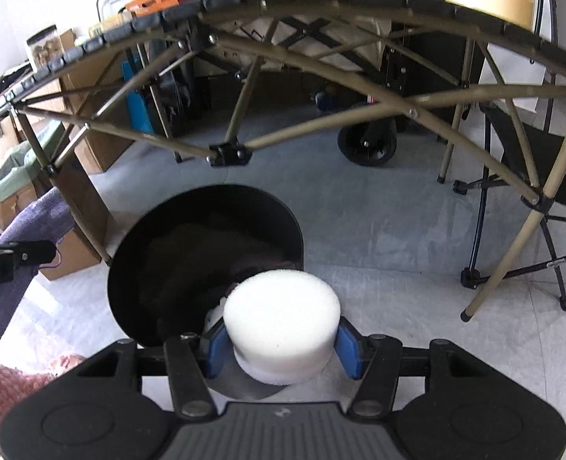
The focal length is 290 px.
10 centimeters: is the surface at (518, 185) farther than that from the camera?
yes
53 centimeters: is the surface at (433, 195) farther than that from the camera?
yes
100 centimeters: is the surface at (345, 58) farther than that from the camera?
no
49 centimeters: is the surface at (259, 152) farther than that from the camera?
yes
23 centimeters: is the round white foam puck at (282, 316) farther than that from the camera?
no
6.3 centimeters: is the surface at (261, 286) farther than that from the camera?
yes
